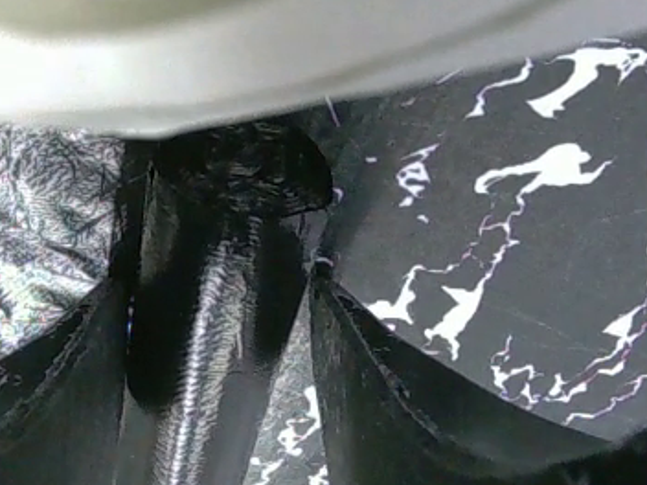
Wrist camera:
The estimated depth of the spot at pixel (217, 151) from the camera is 11 cm.
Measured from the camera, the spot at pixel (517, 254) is 15 cm away.
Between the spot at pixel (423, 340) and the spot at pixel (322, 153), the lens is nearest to the spot at pixel (322, 153).
